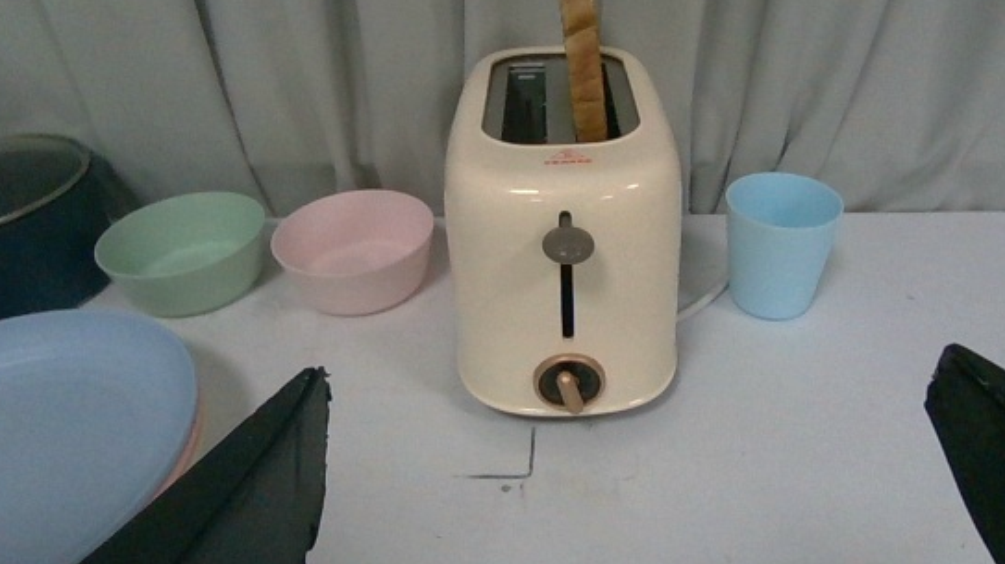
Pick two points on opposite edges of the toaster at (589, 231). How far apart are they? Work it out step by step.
True span ≈ 12.1 cm
Opposite edges: (446, 231), (680, 231)
Apparent span = 680 - 446 = 234 px
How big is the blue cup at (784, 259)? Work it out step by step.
True span ≈ 10.2 cm
Opposite edges: (784, 172), (784, 318)
Apparent span = 318 - 172 = 146 px
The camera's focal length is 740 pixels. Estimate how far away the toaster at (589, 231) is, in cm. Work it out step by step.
Depth = focal length × true span / apparent span = 740 × 12.1 / 234 = 38.3 cm
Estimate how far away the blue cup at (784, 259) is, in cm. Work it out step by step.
Depth = focal length × true span / apparent span = 740 × 10.2 / 146 = 51.7 cm
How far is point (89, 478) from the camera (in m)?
0.40
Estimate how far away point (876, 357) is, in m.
0.47
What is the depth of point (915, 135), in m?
0.57
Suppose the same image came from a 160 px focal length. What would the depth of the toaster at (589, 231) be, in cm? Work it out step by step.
Depth = focal length × true span / apparent span = 160 × 12.1 / 234 = 8.3 cm
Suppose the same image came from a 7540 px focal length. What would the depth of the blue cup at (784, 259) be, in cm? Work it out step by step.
Depth = focal length × true span / apparent span = 7540 × 10.2 / 146 = 526.8 cm
